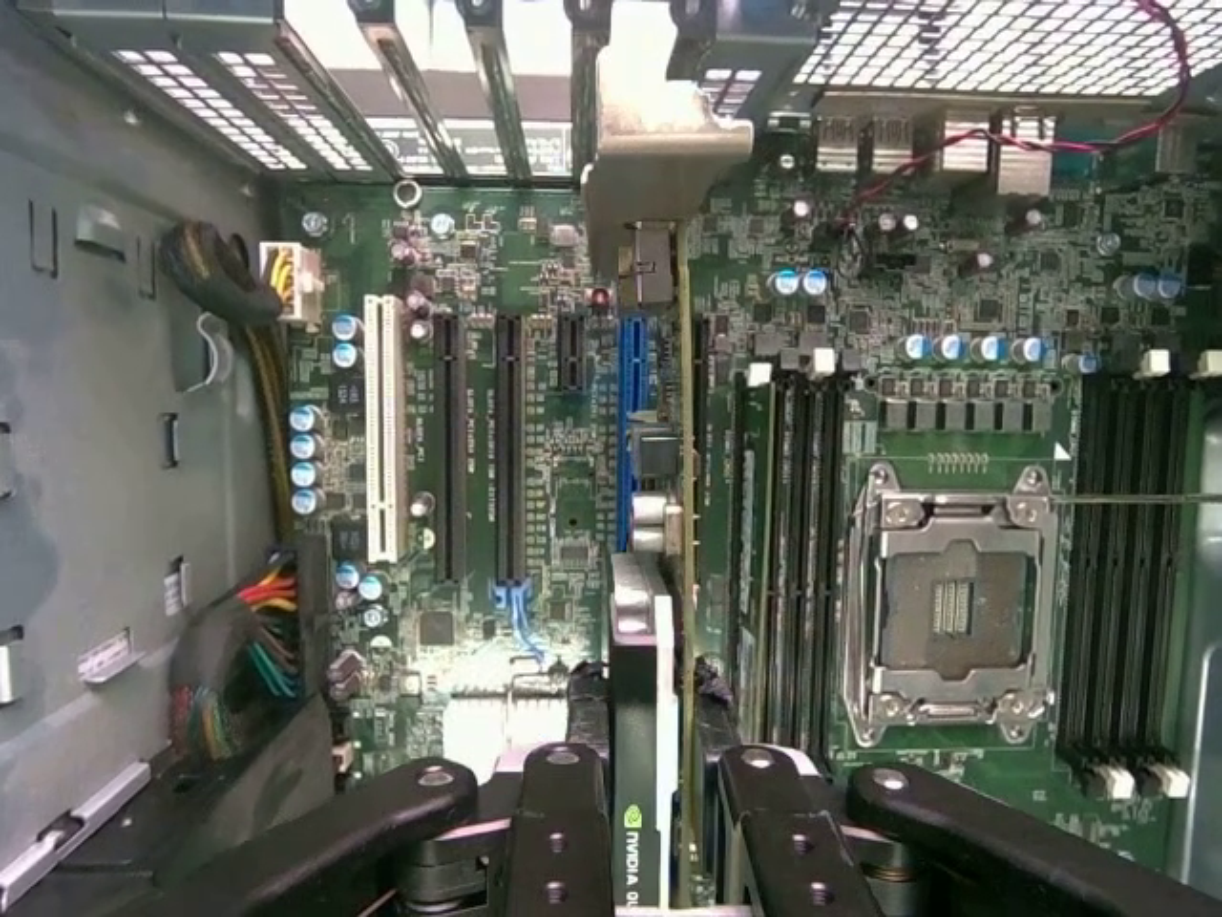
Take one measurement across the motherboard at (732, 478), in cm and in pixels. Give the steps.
Actual size ≈ 31.7 cm
Edge pixels: (294, 437), (1193, 523)
Size in pixels = √((1193 − 294)² + (523 − 437)²) = 903 px
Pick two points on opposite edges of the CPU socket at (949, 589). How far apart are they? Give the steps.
Actual size ≈ 8.4 cm
Edge pixels: (946, 723), (952, 492)
Size in pixels = √((952 − 946)² + (723 − 492)²) = 231 px
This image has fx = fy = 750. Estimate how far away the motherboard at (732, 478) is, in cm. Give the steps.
Depth = focal length × actual size ÷ size in pixels = 750 × 31.7 ÷ 903 = 26.3 cm
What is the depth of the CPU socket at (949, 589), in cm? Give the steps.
Depth = focal length × actual size ÷ size in pixels = 750 × 8.4 ÷ 231 = 27.3 cm
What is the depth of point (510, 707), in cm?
26.2
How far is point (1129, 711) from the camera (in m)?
0.27
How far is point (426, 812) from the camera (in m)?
0.09
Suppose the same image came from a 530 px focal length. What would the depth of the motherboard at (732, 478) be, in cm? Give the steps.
Depth = focal length × actual size ÷ size in pixels = 530 × 31.7 ÷ 903 = 18.6 cm
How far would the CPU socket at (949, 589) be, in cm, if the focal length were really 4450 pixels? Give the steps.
Depth = focal length × actual size ÷ size in pixels = 4450 × 8.4 ÷ 231 = 161.8 cm
